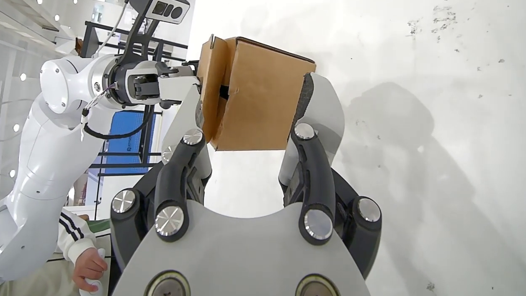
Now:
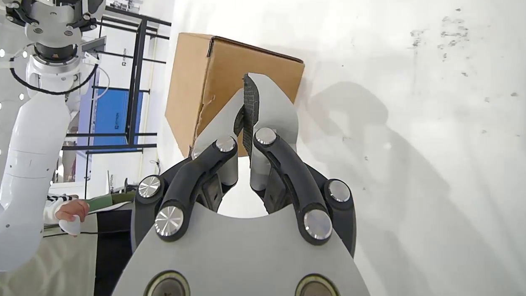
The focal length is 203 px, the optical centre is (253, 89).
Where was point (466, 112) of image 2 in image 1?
[462, 82]
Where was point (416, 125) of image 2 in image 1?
[420, 101]
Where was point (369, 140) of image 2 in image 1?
[379, 121]
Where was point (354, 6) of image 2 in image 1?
[357, 7]
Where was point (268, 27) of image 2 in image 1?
[281, 35]
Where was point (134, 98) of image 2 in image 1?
[149, 118]
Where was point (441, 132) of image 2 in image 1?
[443, 103]
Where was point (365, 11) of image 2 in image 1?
[367, 11]
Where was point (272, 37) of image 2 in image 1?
[284, 43]
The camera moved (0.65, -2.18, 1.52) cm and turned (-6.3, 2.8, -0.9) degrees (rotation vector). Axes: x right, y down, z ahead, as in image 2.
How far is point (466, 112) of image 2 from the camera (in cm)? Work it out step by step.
In image 1: (462, 82)
Lens distortion: too large to triangulate
Depth by eye ≈ 7.9 cm
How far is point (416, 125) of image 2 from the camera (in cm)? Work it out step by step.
In image 1: (420, 101)
Lens distortion: too large to triangulate
Depth by eye ≈ 9.5 cm
